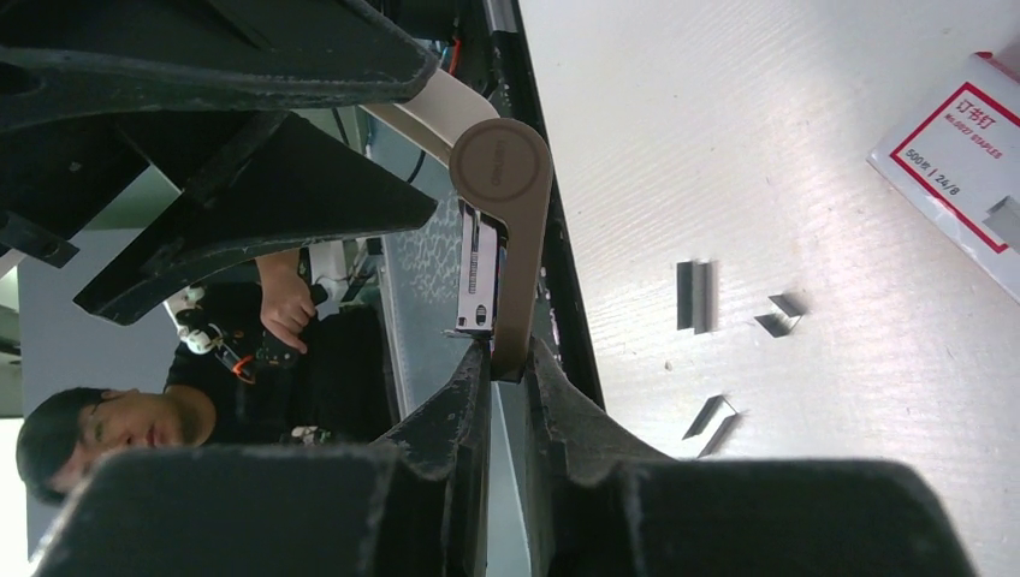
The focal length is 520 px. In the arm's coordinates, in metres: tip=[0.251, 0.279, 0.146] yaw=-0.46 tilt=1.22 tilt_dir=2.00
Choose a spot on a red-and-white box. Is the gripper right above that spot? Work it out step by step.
Red-and-white box: pixel (947, 155)
Where the gripper would land: (813, 294)
Gap right in the image ≈ 0.041 m
Gap up in the image ≈ 0.054 m
Image right, in the arm's axes = (cos(yaw), sin(yaw)) = (cos(-0.46), sin(-0.46)) = (0.896, -0.444)
Image up, in the arm's axes = (-sin(yaw), cos(yaw)) = (0.444, 0.896)
Move = gap right × image right + gap up × image up = 0.041 × (0.896, -0.444) + 0.054 × (0.444, 0.896) = (0.061, 0.030) m
Goal = tip + move = (0.251, 0.279) + (0.061, 0.030) = (0.312, 0.309) m
Length of the move = √(0.061² + 0.030²) = 0.068 m
Lined up (within 0.02 m)? 0.068 ≥ 0.02, so no
